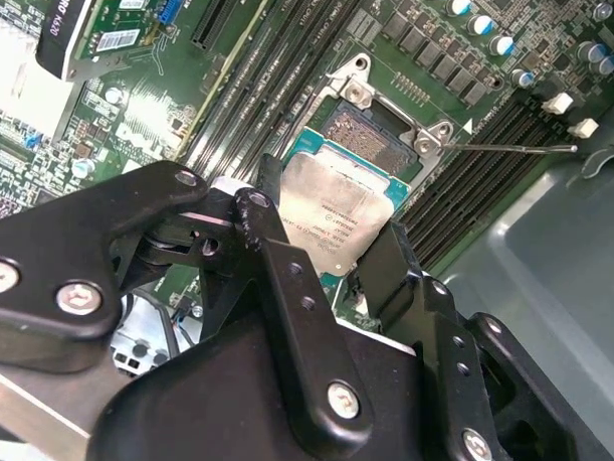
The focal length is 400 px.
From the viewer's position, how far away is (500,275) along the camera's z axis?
8.48 inches

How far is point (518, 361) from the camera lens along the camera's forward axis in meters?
0.105

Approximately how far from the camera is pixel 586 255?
181 mm

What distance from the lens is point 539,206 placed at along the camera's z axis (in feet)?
0.724

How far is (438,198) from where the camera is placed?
229 mm

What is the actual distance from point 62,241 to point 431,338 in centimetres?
8.2

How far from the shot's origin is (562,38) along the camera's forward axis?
0.191 metres

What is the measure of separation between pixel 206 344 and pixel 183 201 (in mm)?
42

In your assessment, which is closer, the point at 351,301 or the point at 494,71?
the point at 494,71

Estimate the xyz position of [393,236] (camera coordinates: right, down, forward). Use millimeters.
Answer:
(31, 2, 145)

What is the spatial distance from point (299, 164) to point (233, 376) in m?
0.087

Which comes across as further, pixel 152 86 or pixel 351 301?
pixel 351 301

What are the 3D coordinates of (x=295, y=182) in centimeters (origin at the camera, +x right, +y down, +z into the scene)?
(-0.4, -1.7, 14.1)

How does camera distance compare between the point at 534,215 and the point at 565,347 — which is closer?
the point at 565,347

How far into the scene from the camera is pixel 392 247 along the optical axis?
0.468 feet

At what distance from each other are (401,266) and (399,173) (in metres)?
0.098

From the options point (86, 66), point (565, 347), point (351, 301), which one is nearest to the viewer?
point (86, 66)

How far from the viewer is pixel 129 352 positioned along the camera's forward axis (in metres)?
0.295

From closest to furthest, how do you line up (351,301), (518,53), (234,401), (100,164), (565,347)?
(234,401)
(565,347)
(518,53)
(100,164)
(351,301)

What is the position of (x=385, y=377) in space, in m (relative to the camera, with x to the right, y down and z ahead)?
(0.016, 0.031, 0.083)

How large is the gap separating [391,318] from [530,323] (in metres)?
0.098

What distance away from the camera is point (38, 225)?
0.069 metres

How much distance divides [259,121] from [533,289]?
160mm
